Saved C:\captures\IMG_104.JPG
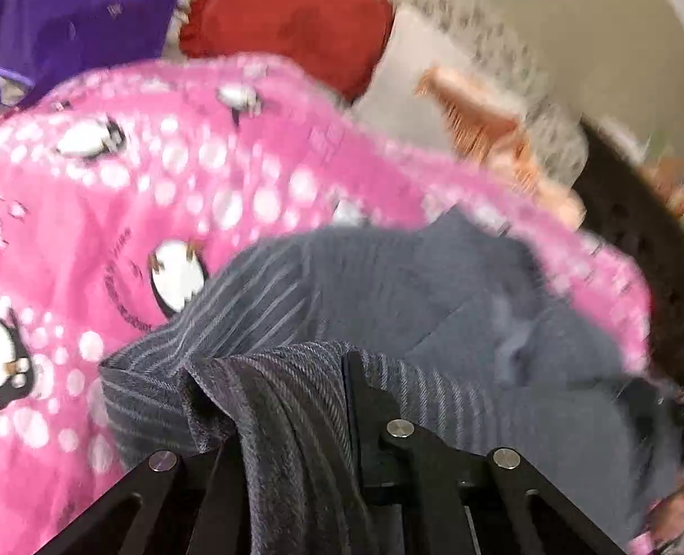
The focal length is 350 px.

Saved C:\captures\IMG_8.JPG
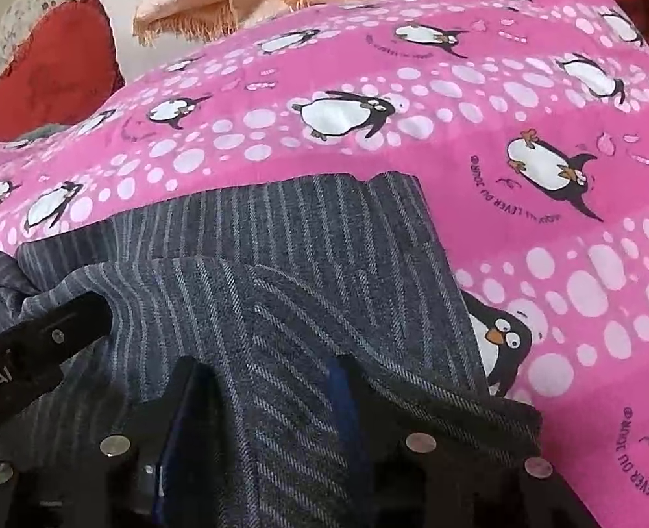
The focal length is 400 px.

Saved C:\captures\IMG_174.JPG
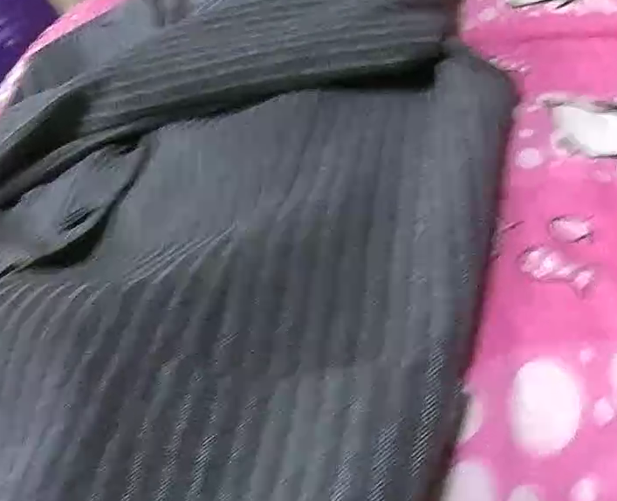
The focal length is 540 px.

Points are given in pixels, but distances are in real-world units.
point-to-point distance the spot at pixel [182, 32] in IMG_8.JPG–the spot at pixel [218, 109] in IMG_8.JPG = 18 inches
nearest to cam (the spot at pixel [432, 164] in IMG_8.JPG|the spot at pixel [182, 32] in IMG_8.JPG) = the spot at pixel [432, 164] in IMG_8.JPG
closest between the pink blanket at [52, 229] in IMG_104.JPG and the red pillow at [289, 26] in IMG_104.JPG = the pink blanket
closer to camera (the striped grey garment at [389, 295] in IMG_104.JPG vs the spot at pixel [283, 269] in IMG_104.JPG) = the spot at pixel [283, 269] in IMG_104.JPG
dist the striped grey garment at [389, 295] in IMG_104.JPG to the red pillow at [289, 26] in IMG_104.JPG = 24 inches
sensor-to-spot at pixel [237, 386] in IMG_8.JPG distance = 5 inches
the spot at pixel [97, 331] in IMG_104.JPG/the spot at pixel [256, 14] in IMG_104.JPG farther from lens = the spot at pixel [256, 14] in IMG_104.JPG
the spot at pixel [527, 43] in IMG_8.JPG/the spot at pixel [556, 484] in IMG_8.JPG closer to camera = the spot at pixel [556, 484] in IMG_8.JPG
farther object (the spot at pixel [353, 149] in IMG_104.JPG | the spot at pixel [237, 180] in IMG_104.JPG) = the spot at pixel [353, 149] in IMG_104.JPG
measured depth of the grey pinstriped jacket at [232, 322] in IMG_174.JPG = 6 inches
